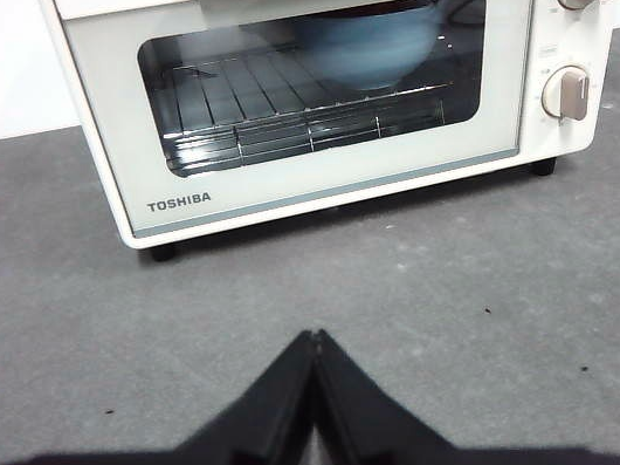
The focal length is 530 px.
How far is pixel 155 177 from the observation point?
353 millimetres

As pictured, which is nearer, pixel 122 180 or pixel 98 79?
pixel 98 79

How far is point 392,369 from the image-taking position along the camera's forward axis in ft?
0.932

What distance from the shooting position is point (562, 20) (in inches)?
14.18

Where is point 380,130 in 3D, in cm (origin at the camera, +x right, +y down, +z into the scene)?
(5.0, -7.2, 37.7)

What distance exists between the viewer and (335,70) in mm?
349

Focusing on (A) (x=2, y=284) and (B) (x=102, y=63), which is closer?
(B) (x=102, y=63)

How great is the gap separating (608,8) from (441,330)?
25.2 cm

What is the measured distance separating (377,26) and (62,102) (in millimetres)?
530

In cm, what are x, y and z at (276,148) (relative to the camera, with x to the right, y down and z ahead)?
(-2.3, -5.8, 36.5)

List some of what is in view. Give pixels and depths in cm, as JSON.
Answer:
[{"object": "blue bowl", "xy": [369, 46], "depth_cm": 34.5}, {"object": "oven", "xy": [105, 110], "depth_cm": 32.5}, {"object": "table", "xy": [493, 309], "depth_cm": 31.6}]

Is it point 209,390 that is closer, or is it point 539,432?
point 539,432

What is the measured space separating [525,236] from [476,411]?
6.54 inches

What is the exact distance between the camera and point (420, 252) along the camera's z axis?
0.376 m

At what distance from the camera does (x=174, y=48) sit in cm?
31.7

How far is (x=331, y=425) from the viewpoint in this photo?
0.095 meters

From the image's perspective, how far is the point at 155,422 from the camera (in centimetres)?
27.2

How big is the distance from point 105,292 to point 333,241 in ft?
0.551
